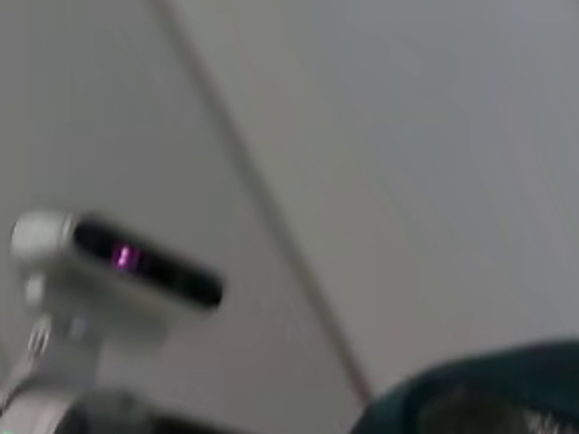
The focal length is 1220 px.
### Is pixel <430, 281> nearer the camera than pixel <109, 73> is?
yes

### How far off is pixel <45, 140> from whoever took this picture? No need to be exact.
1.4 meters

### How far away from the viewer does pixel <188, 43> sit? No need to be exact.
1.4 meters

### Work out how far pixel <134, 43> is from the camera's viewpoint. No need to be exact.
1.4 meters

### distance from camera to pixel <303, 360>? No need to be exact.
1.5 meters

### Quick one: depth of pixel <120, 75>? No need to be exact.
1.4 meters

